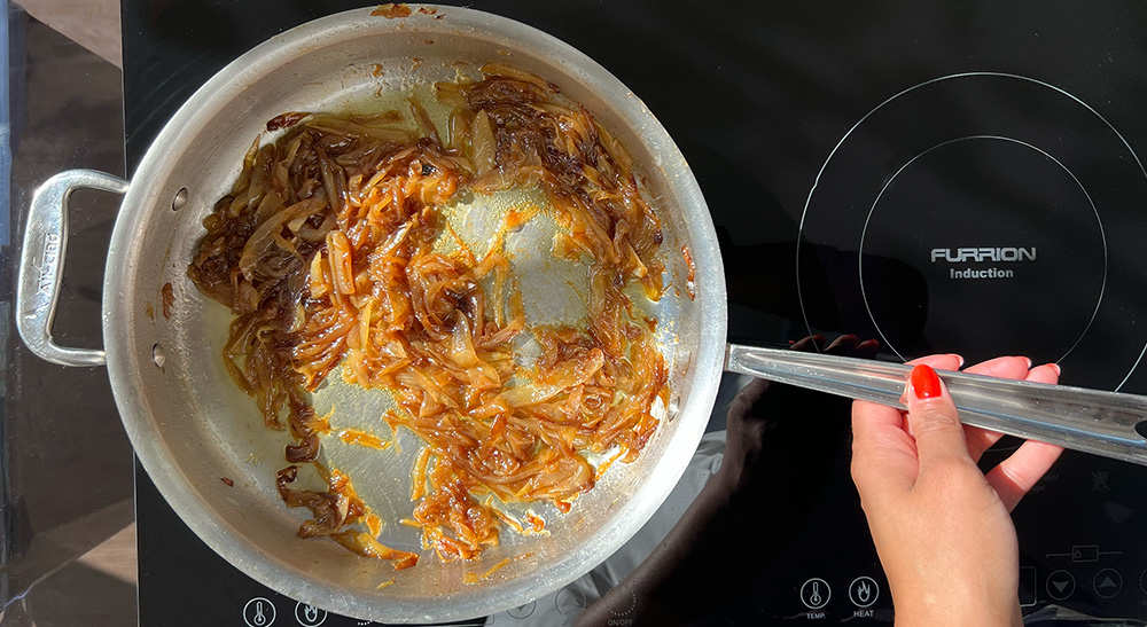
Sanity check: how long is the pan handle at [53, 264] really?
approx. 9.5 centimeters
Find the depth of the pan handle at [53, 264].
approx. 38.2 centimeters
